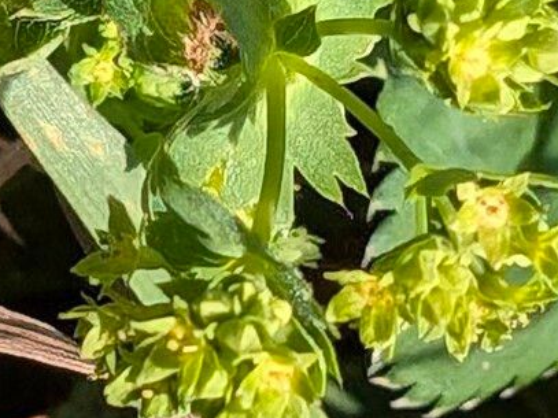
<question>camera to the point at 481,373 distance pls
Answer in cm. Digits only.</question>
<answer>19.2</answer>
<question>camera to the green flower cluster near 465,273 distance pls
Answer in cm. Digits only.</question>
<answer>16.1</answer>
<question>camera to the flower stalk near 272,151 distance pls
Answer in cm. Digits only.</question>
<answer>16.7</answer>
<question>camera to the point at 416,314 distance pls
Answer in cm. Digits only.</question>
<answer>16.1</answer>
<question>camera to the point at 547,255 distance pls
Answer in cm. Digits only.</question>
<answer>16.5</answer>
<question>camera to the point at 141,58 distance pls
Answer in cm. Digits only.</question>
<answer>17.7</answer>
